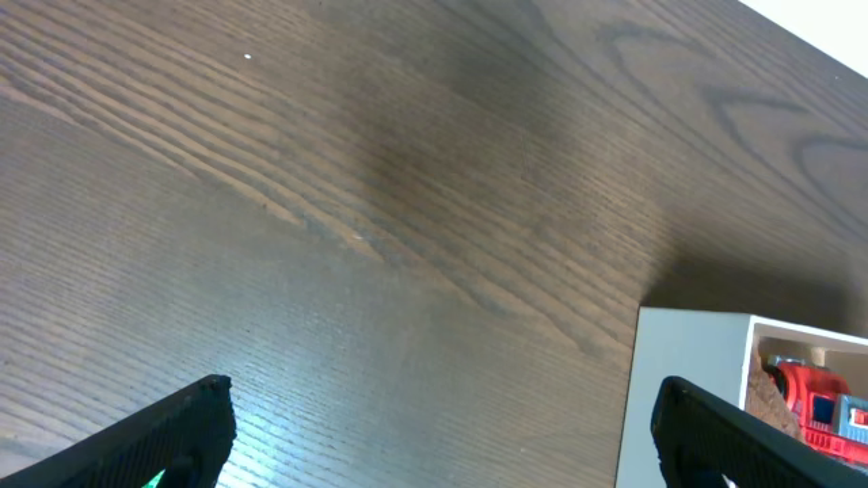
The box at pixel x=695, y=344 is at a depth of 28.4 cm.
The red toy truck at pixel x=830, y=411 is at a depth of 30.0 cm.
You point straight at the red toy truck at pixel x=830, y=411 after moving 27.0 cm right and 16.3 cm down.
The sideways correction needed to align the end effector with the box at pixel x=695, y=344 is 16.7 cm right.
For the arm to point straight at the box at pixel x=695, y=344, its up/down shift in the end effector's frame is 11.1 cm down.
